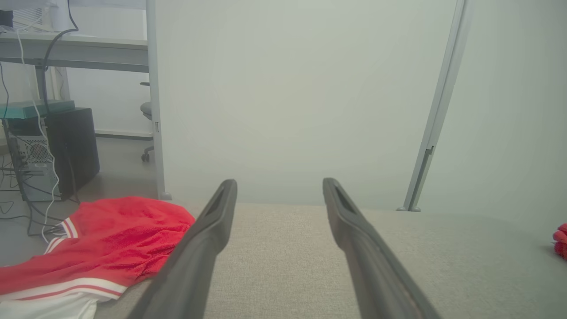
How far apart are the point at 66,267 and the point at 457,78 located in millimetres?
1109

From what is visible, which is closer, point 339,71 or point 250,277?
point 250,277

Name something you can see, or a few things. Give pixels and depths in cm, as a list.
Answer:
- garment [111,243]: 28.9 cm

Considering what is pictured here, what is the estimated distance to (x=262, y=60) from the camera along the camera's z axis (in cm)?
70.8

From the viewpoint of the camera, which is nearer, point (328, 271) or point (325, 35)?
point (328, 271)

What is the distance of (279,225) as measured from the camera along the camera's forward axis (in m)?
0.44

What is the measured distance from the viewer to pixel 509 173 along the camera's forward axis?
87.7 cm

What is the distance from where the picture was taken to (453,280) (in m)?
0.32

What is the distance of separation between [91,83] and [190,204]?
118.25 inches

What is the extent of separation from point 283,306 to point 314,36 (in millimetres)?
738

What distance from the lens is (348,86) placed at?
745 mm

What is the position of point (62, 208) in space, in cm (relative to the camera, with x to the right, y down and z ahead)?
(-114.4, 20.8, 108.7)

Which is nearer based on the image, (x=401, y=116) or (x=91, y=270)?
(x=91, y=270)

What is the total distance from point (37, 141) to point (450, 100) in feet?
6.05

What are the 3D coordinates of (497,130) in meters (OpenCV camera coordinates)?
(0.847, -0.151, 0.816)

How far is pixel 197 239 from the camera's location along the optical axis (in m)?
0.07

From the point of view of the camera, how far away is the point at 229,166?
2.666 feet

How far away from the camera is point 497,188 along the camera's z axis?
0.90 meters
